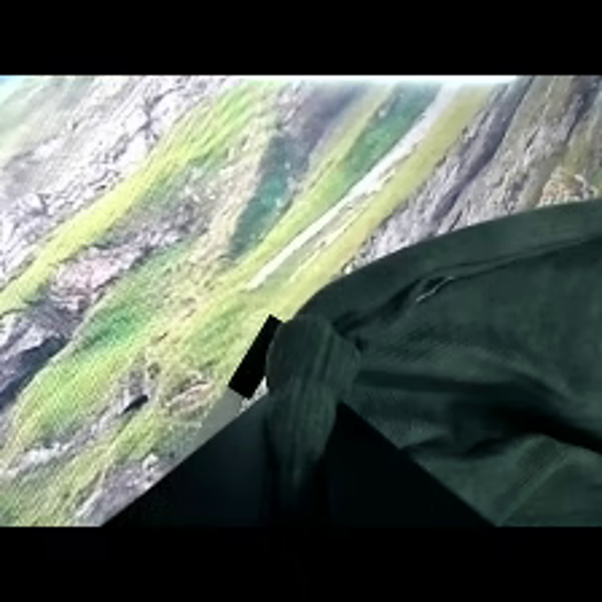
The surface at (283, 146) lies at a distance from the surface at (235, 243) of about 51mm.
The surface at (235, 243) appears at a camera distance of 305mm.
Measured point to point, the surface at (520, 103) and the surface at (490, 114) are 18mm apart.
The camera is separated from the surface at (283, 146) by 306mm.
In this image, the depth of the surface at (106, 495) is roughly 303mm.
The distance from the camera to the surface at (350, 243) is 317mm.
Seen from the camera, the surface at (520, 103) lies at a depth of 330mm.
